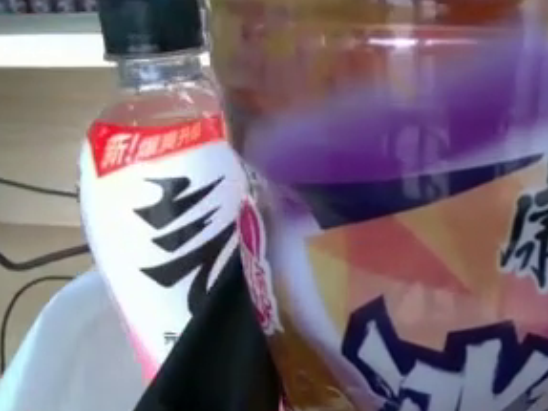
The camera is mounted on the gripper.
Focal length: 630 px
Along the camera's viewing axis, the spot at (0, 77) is 530 mm out.
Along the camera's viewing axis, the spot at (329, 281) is 71 mm out.
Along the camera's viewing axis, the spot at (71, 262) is 517 mm out.
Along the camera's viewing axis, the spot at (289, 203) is 71 mm out.
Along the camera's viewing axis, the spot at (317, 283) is 72 mm out.
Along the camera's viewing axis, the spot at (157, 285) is 196 mm out.
